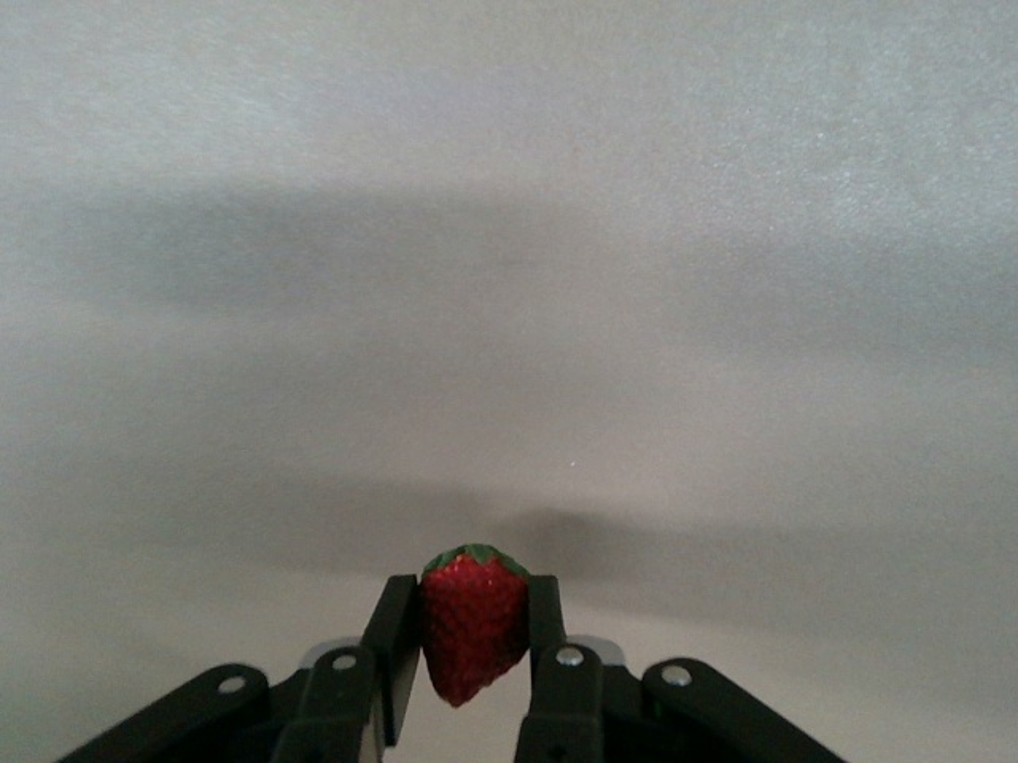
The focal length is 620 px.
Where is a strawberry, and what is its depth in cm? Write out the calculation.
Pixel: (474, 635)
Opposite edges: (474, 544), (474, 695)
Size in pixels = 695 − 544 = 151 px
Real size ≈ 3.5 cm
Distance from the camera = focal length × real size / size in pixels = 620 × 3.5 / 151 = 14.4 cm
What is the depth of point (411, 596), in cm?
14.8
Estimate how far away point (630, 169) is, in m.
0.161
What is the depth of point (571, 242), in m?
0.168
